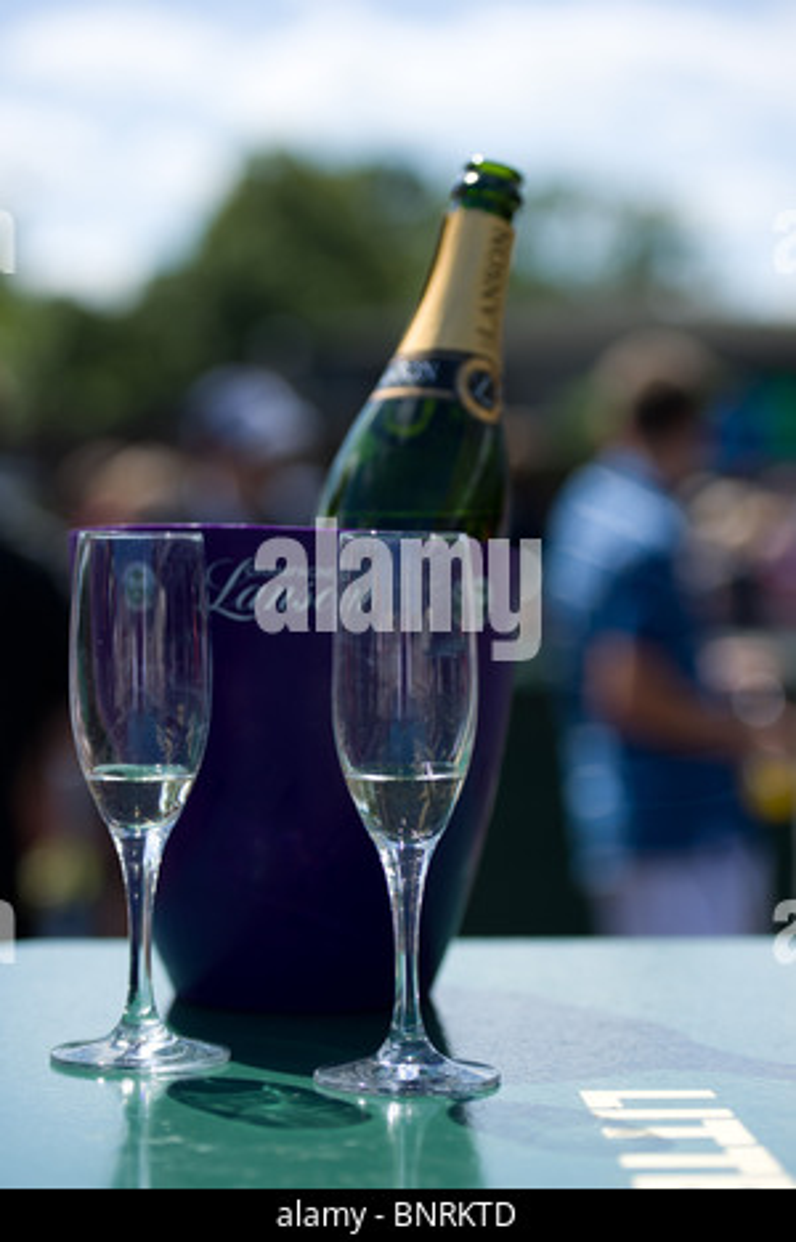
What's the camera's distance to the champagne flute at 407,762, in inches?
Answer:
That's 35.4 in.
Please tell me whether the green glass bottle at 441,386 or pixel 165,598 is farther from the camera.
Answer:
The green glass bottle at 441,386 sits farther back.
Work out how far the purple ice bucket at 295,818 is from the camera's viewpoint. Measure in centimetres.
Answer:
Its depth is about 99.8 cm.
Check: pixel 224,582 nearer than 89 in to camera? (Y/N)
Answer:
Y
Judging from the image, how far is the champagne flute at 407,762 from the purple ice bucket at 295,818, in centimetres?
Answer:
Straight line: 11.0 cm.
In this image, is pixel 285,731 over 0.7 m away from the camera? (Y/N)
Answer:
Y
